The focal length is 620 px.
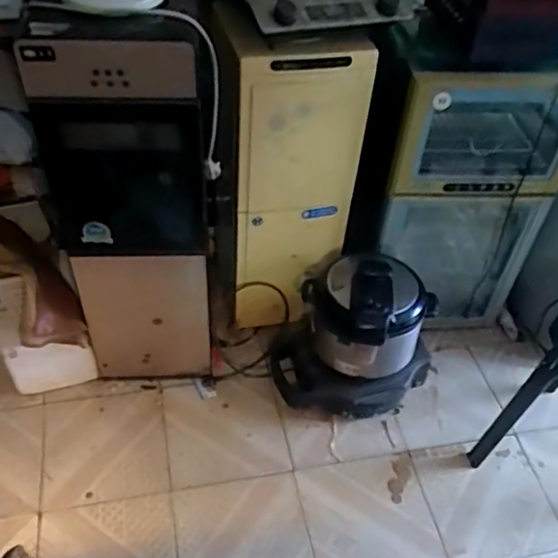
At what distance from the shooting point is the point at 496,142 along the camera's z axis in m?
1.345

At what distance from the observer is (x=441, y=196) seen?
1.405 meters

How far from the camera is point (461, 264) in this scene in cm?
180.3

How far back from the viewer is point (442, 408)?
5.241 feet

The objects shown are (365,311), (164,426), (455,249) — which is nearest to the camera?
(365,311)

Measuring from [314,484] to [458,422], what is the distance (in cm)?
41.4

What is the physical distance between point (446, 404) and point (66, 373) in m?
0.973

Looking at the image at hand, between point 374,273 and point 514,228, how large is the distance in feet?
1.360

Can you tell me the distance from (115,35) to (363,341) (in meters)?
0.775

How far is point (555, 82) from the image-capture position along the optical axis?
126.6 centimetres

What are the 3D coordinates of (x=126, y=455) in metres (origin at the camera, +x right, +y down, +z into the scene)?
(-0.365, 0.423, 1.449)

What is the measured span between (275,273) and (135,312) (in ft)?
1.170

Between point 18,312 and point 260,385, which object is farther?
point 260,385

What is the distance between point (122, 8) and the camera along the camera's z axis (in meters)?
0.969

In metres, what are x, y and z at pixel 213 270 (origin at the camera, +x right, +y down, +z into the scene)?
(-0.186, -0.023, 1.745)

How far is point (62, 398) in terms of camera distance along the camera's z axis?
153.4 centimetres

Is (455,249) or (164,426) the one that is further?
(455,249)

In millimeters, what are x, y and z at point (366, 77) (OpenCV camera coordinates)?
(167, -385, 1208)

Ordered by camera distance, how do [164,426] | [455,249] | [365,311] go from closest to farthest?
[365,311], [164,426], [455,249]

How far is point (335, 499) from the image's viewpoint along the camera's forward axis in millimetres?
1403

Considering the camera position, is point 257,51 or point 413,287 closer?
point 257,51

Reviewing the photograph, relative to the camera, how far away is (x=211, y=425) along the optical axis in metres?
1.507

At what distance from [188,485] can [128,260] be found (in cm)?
54.2
